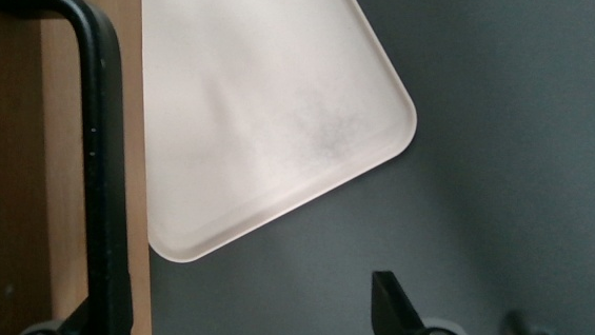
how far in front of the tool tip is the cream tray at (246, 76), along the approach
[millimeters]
222 millimeters.
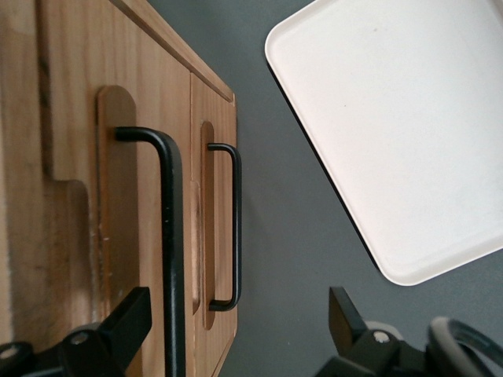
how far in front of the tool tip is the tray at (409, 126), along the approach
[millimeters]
241 millimeters.
